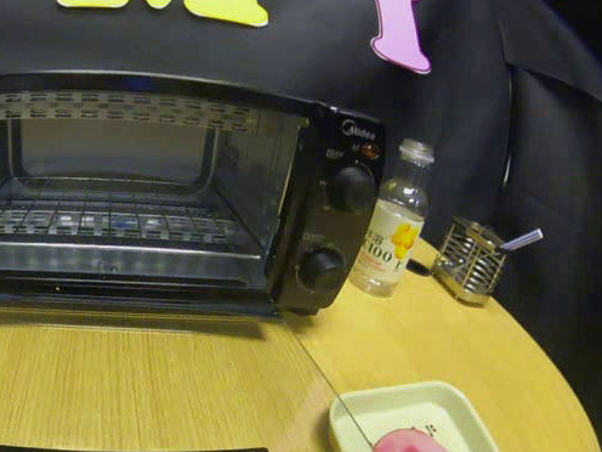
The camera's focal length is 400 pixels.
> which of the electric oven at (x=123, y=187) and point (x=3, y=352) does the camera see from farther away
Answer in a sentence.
That would be the electric oven at (x=123, y=187).
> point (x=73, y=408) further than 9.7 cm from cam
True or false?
True.
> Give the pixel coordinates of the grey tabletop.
I can't find the grey tabletop in this picture.
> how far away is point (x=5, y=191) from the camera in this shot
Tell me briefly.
30.7 cm, roughly.
